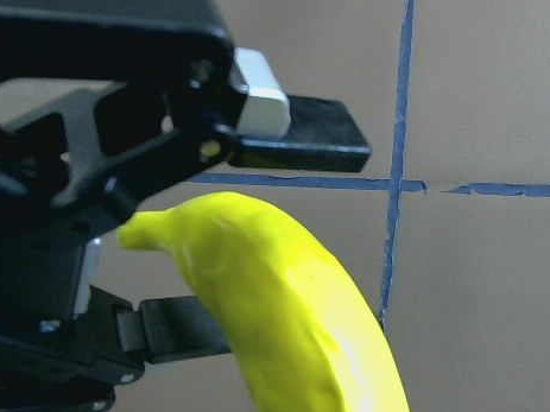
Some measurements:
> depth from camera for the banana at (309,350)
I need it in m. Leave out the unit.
0.126
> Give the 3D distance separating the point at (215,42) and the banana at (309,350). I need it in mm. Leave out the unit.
72
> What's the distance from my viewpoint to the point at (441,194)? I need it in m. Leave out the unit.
0.444
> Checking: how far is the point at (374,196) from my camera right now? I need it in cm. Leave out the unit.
45.9
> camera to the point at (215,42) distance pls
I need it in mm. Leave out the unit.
119
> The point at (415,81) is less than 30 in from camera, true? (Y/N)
Y
